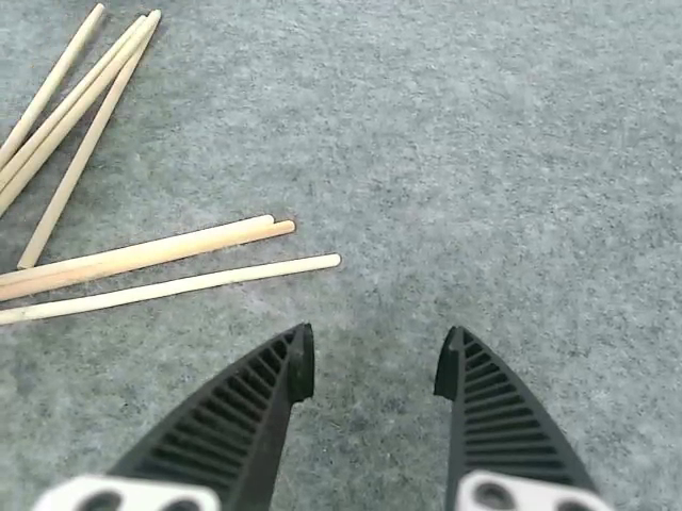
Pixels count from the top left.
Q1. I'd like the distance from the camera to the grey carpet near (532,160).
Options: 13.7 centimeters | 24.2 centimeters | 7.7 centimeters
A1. 24.2 centimeters

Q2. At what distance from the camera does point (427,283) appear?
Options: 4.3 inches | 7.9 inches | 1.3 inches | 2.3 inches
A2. 7.9 inches

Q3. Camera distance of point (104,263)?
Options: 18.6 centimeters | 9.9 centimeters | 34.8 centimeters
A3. 18.6 centimeters

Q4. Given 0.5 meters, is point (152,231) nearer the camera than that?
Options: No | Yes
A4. Yes

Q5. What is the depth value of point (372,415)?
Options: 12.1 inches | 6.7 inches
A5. 6.7 inches

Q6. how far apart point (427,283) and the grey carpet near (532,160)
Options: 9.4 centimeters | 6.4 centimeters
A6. 9.4 centimeters

